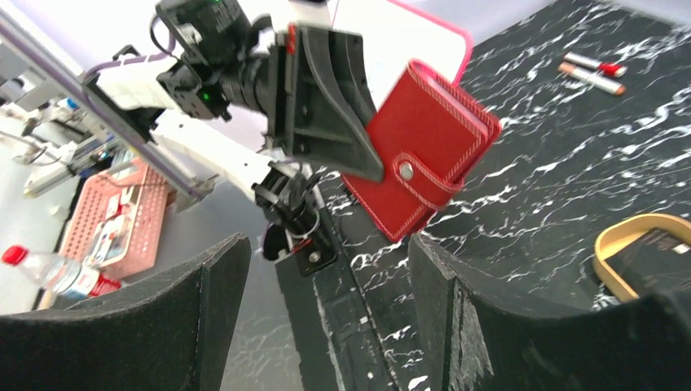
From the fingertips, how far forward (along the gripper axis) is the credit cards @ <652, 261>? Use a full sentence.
Counting only the direction the gripper points, the credit cards @ <652, 261> is ahead of the jaw tips by 113 mm.
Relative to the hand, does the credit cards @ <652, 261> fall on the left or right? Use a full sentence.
To line up with the credit cards @ <652, 261>, the gripper must shift right.
